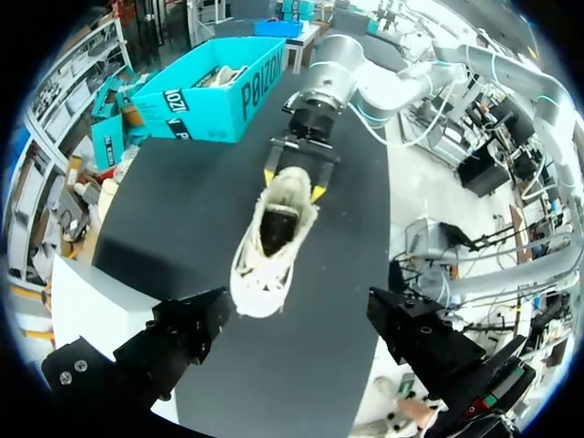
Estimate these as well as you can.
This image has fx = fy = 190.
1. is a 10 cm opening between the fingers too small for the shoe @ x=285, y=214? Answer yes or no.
No.
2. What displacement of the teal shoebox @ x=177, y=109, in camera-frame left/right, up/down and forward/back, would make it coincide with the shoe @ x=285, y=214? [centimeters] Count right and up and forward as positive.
23.5, -23.0, -1.0
